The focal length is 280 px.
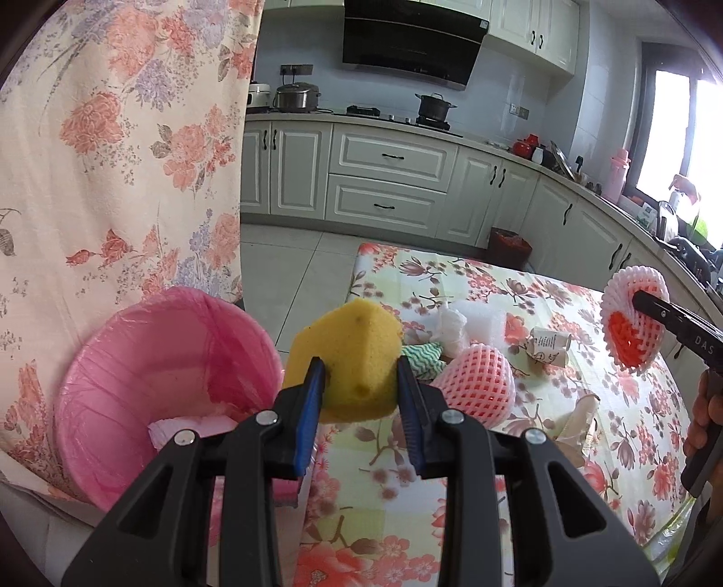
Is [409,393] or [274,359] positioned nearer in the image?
[409,393]

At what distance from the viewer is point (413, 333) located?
14.37 inches

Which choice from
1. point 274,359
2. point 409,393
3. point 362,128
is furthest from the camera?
point 362,128

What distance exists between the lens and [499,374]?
240 mm

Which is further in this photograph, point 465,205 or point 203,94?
point 465,205

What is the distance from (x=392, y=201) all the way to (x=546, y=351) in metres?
1.486

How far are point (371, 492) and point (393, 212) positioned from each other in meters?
1.651

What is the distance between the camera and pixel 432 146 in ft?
4.598

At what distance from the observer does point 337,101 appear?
1673 millimetres

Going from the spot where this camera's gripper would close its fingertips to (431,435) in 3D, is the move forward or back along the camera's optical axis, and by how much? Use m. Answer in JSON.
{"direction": "back", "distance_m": 0.059}

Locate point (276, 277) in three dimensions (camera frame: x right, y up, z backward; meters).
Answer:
(-0.434, 0.105, -1.408)

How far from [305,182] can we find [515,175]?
51.87 inches

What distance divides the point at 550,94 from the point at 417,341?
240.9 centimetres

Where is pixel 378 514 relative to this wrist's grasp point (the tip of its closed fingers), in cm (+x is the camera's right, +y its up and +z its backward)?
(1.7, -15.4, -5.7)

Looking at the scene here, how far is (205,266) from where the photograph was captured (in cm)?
48.0

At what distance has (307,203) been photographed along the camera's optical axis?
5.557ft

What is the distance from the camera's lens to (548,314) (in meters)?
0.433

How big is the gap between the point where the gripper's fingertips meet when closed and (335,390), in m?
0.024

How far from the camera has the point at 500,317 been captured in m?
0.329

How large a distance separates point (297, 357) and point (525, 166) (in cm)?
183.7

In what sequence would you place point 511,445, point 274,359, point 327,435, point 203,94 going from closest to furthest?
point 511,445
point 274,359
point 327,435
point 203,94

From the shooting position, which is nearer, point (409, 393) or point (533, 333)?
point (409, 393)

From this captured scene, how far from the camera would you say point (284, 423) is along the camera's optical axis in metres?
0.077

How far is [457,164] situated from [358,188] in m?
0.621

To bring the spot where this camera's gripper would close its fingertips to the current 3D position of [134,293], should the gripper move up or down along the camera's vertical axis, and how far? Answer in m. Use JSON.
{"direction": "up", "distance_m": 0.040}

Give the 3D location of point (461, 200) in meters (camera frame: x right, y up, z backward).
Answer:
(0.631, 0.606, -1.583)

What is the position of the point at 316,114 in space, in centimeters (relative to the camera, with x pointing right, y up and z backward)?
(-24.7, 103.9, -132.3)
